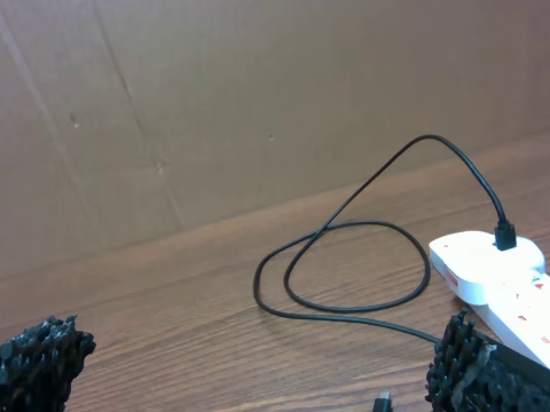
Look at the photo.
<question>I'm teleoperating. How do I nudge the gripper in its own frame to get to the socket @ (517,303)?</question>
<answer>Right: 19.5cm; down: 11.5cm; forward: 15.5cm.</answer>
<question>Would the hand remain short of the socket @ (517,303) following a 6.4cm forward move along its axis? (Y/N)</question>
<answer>Y.</answer>
